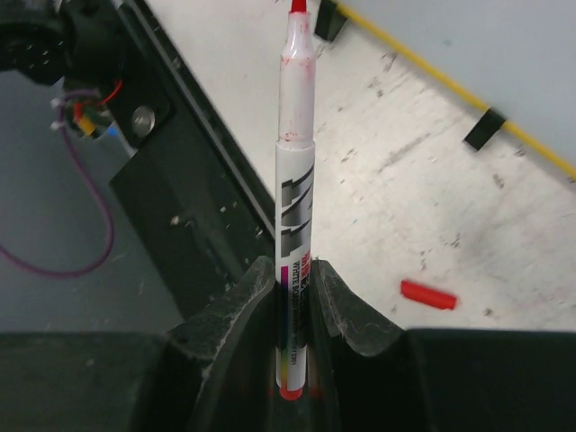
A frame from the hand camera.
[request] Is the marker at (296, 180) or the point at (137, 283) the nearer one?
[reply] The marker at (296, 180)
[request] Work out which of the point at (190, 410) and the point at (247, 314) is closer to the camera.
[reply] The point at (190, 410)
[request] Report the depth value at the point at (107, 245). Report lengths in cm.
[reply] 45.5 cm
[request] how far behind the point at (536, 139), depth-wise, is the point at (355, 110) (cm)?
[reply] 7.9 cm
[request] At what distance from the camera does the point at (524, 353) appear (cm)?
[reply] 3.1 cm
